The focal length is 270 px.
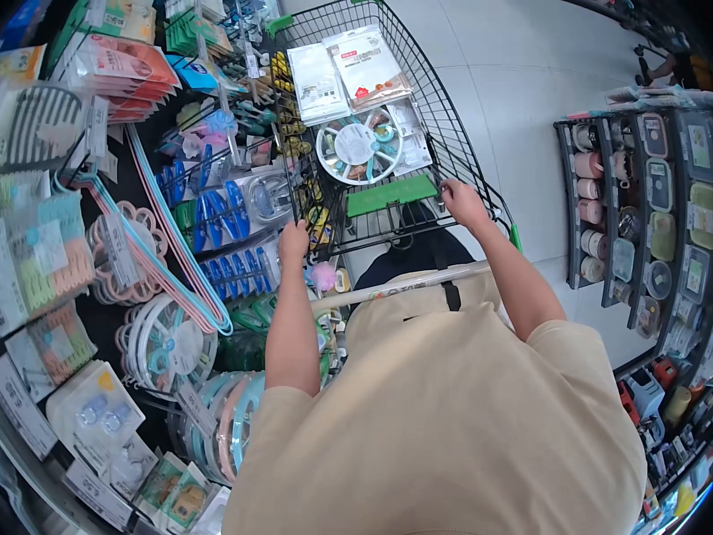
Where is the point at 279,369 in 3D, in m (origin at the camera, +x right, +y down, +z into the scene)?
(-0.116, 0.155, 0.386)

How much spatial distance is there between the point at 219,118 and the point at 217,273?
50.3 centimetres

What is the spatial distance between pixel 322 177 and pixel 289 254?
567 mm

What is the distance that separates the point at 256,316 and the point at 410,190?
60.9 centimetres

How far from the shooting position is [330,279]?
1203mm

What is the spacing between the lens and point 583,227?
1216 mm

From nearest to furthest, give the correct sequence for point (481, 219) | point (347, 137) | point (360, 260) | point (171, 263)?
point (481, 219)
point (171, 263)
point (347, 137)
point (360, 260)

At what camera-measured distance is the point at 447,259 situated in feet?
1.962

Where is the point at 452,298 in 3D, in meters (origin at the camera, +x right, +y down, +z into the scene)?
(0.168, 0.053, 0.455)

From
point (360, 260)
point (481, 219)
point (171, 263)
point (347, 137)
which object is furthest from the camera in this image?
point (360, 260)

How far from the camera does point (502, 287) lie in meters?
0.408

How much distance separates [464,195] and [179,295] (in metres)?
0.654

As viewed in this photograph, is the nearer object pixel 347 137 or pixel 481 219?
pixel 481 219

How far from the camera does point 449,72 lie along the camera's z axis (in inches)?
45.51

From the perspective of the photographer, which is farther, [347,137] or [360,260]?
[360,260]

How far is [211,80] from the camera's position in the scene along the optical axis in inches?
21.90

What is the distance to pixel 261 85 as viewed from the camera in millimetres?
924

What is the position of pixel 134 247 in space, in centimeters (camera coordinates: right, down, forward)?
(-47.9, -4.8, 44.6)

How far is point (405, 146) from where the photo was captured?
2.804 ft

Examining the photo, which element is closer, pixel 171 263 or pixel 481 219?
pixel 481 219

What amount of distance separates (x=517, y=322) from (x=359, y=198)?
60.8cm

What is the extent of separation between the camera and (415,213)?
133.7 centimetres

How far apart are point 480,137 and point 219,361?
1.633m
